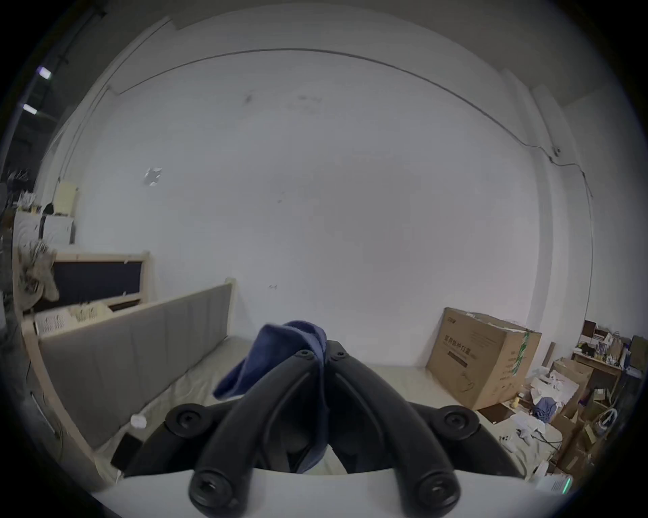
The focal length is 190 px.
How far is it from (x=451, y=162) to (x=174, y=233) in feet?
7.445

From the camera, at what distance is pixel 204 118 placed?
1.171 m

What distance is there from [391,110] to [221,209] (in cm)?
154.9

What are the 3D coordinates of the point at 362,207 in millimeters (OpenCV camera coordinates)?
(249, -344, 1207)

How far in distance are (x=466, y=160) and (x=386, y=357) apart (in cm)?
175.7

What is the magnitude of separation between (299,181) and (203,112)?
124.6 centimetres

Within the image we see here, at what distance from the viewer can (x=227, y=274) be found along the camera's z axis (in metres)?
1.187

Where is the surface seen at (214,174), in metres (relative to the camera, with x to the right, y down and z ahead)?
(-0.815, -0.633, 1.179)

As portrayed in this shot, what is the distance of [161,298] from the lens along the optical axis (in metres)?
1.160

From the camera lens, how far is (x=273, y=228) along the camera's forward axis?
3.921 ft

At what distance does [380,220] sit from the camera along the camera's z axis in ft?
3.972

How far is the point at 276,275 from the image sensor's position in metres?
1.199

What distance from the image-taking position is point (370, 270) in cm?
121.4

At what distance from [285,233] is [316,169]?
482 millimetres

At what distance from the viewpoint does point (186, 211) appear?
3.851ft

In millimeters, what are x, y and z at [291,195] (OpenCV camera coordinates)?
(-215, -419, 1196)

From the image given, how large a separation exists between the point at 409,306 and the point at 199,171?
6.065 feet

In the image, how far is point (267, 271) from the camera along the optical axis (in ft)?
3.926
